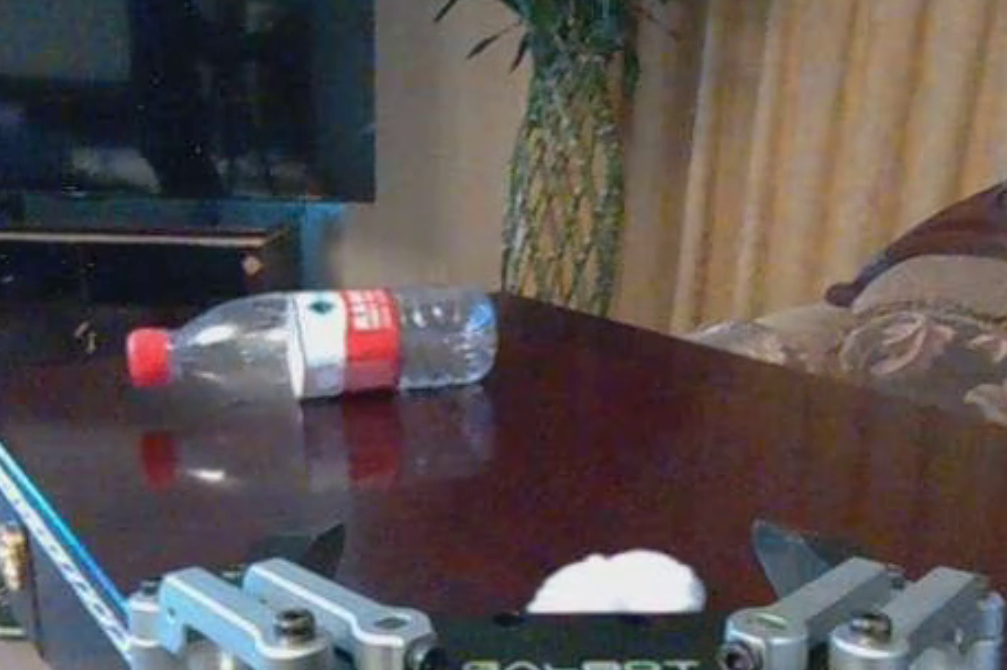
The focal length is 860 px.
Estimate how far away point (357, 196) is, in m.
2.416
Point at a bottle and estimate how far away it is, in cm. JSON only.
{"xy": [311, 343], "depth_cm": 48.2}
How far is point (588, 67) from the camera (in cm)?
203.7
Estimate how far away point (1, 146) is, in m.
2.281
